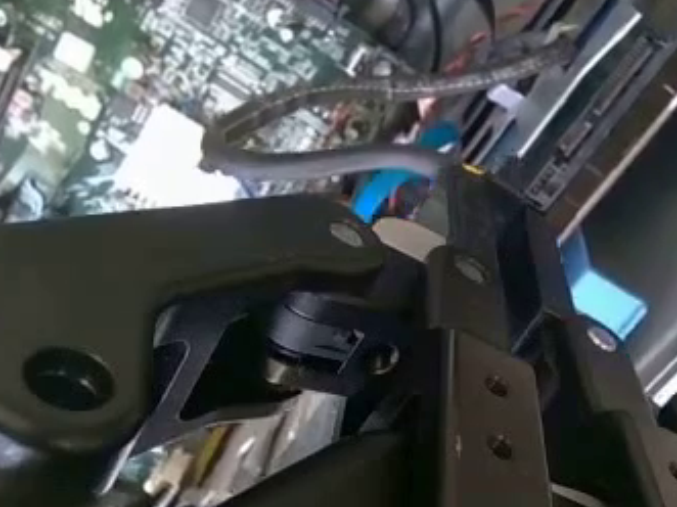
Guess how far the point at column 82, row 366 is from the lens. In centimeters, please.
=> Its depth is about 7.7 cm.
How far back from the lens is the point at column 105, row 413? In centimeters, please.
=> I'd estimate 7.2 cm.
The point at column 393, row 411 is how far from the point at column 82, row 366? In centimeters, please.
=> Roughly 3.8 cm in a straight line.
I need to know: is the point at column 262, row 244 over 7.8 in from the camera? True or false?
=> False
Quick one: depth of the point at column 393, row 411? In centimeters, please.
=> Estimated at 9.9 cm.
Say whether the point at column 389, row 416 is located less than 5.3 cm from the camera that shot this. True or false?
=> False
